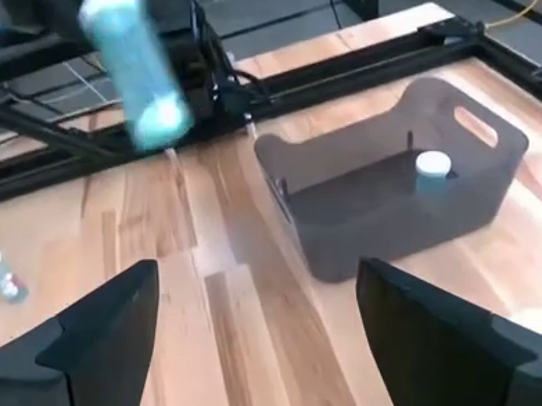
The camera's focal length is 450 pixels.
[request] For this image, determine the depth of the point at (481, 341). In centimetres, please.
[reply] 6.8 cm
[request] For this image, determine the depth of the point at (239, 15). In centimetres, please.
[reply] 288.0 cm
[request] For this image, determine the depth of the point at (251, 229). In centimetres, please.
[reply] 45.1 cm
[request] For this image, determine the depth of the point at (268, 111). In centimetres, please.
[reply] 57.9 cm
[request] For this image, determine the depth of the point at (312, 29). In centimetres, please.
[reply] 255.4 cm
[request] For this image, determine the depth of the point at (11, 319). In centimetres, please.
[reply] 41.2 cm
